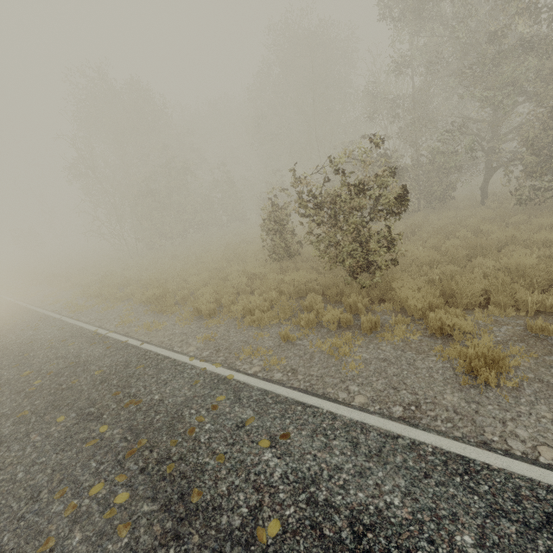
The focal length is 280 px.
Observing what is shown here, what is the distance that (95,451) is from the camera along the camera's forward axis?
3.74m

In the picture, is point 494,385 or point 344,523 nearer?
point 344,523

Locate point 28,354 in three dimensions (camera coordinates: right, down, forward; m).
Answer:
(-6.54, 2.06, 7.28)

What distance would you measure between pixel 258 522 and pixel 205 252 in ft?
53.2

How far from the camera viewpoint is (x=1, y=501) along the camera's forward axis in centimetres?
327

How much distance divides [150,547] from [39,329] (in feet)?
31.3

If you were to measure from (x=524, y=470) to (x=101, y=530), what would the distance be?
4.18m

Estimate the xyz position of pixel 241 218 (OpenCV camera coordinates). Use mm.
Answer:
(-3745, -6242, 29594)

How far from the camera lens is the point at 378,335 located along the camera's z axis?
5.49m

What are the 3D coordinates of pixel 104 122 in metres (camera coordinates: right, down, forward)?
(-14.22, -12.79, 22.92)

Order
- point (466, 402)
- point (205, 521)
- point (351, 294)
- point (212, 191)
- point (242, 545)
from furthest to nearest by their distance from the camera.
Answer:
1. point (212, 191)
2. point (351, 294)
3. point (466, 402)
4. point (205, 521)
5. point (242, 545)

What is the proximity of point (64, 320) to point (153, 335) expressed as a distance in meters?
4.73

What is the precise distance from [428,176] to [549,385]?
46.7ft

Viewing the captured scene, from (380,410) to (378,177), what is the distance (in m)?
4.72

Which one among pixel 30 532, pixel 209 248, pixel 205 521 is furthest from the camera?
pixel 209 248

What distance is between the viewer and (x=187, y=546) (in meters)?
2.49

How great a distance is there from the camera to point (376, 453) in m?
3.06

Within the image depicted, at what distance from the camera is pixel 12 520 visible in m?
3.02

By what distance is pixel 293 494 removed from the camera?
2.77 metres

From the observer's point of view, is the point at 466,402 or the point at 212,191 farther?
the point at 212,191

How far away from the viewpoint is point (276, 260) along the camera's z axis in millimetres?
11570

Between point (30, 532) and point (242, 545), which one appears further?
point (30, 532)

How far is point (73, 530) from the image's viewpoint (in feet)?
9.20
